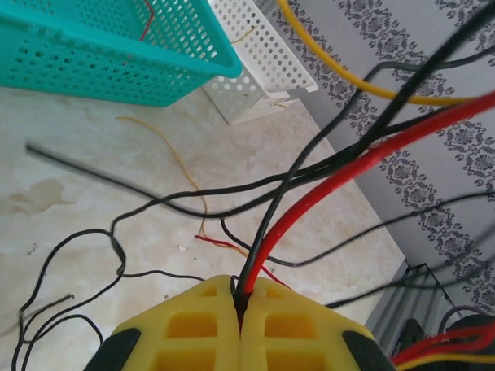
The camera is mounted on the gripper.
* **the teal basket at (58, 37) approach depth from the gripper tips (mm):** 183
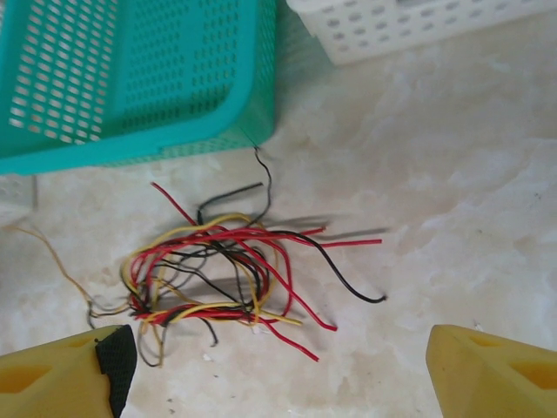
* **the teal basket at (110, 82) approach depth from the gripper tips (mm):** 331
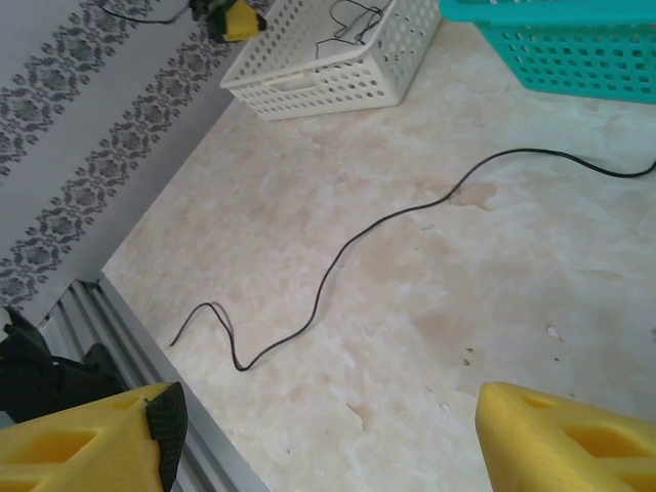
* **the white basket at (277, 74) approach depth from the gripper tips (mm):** 430
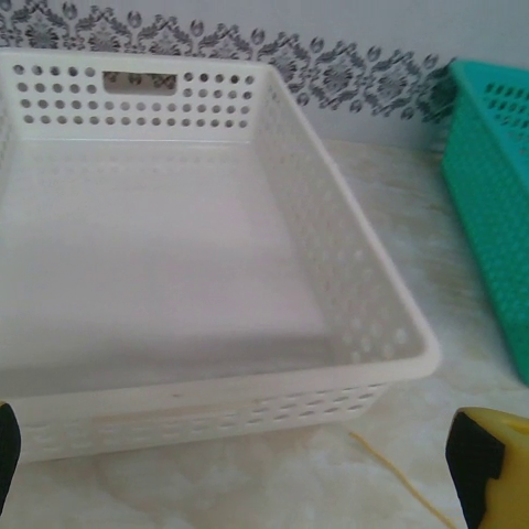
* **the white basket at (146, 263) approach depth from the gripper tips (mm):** 224
